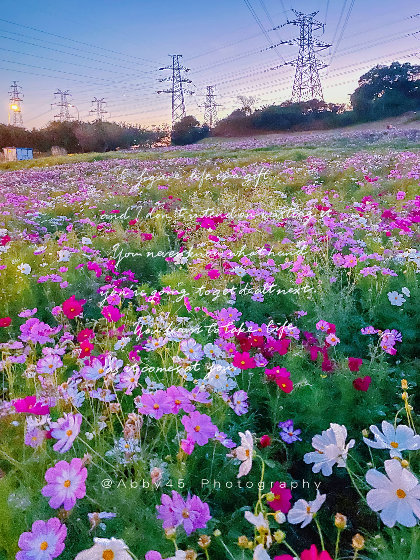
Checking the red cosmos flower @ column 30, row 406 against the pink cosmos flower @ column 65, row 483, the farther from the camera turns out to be the red cosmos flower.
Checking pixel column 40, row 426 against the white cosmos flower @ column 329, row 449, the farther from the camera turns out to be pixel column 40, row 426.
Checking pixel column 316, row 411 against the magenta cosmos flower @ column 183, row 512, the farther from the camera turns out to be pixel column 316, row 411.
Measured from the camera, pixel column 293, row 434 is 89.2 cm away.
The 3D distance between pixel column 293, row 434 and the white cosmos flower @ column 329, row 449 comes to 38.5 cm.
